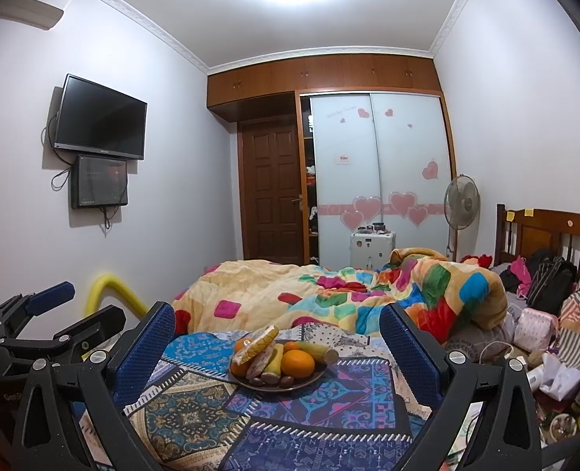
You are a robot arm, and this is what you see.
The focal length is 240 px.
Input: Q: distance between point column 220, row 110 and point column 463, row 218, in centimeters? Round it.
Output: Around 271 cm, point to point.
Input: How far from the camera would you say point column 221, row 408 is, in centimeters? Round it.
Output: It's about 32 cm away.
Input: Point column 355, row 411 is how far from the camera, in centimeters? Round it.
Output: 30 cm from the camera.
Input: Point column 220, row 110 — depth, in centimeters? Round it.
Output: The camera is 252 cm from point column 220, row 110.
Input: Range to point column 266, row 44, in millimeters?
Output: About 1932 mm.
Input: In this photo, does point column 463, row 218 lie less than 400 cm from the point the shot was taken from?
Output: yes
